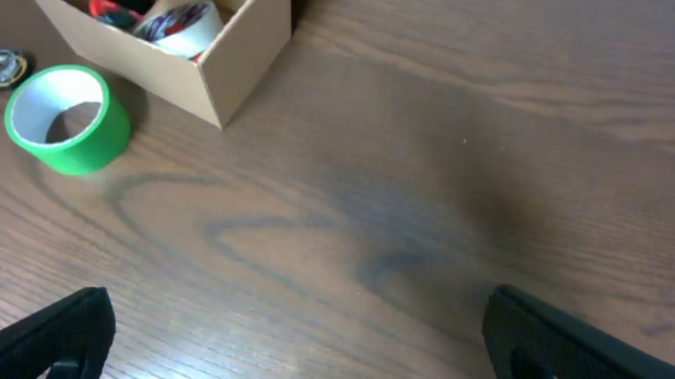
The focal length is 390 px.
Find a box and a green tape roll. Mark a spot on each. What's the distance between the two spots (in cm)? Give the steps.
Box: pixel (207, 86), depth ≈ 31.4 cm
Green tape roll: pixel (64, 86), depth ≈ 36.5 cm
Offset across the image ≈ 14.7 cm
Depth offset = 36.5 - 31.4 = 5.1 cm
Distance = √(offset across the image² + depth offset²) = √(14.7² + 5.1²) = 15.6 cm
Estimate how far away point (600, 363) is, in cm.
6.0
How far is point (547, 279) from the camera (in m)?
0.32
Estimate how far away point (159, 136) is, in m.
0.38
